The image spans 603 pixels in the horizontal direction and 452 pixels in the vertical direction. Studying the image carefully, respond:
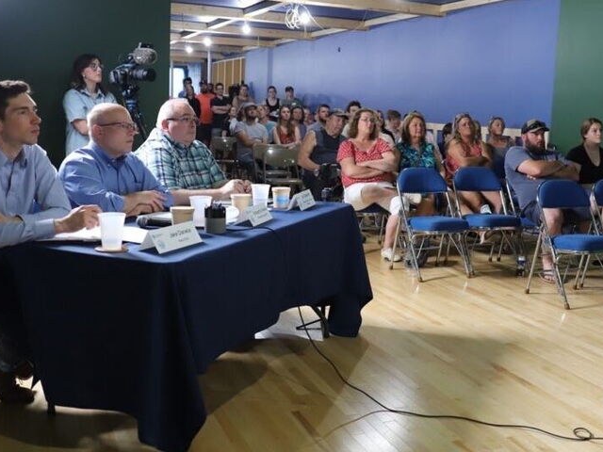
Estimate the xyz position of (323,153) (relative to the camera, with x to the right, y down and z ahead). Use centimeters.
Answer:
(24, -78, 732)

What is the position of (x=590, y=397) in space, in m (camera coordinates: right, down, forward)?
(1.30, 0.78, 3.07)

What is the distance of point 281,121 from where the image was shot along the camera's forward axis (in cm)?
909

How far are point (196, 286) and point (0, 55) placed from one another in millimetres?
3282

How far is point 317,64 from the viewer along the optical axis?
45.9ft

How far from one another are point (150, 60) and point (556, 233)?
331 centimetres

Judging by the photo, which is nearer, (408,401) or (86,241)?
(86,241)

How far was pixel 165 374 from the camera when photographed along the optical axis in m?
2.18

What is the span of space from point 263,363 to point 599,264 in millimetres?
3897

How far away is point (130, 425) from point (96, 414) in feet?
0.58

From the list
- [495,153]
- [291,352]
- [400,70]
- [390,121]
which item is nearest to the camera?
[291,352]

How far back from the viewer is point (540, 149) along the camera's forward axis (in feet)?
19.4

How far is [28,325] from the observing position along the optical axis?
2364 mm

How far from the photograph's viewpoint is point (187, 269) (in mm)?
2181

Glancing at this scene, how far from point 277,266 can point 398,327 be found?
1390mm

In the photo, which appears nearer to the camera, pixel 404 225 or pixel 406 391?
pixel 406 391

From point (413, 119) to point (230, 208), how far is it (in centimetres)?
342

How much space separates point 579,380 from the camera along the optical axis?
3.28 metres

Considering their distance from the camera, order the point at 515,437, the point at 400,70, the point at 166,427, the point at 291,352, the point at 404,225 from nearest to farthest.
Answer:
the point at 166,427 < the point at 515,437 < the point at 291,352 < the point at 404,225 < the point at 400,70

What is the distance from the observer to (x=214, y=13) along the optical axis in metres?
11.5

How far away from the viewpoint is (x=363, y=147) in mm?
5980

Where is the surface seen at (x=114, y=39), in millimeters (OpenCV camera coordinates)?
(-1402, -1403, 5205)

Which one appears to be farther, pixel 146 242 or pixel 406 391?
pixel 406 391
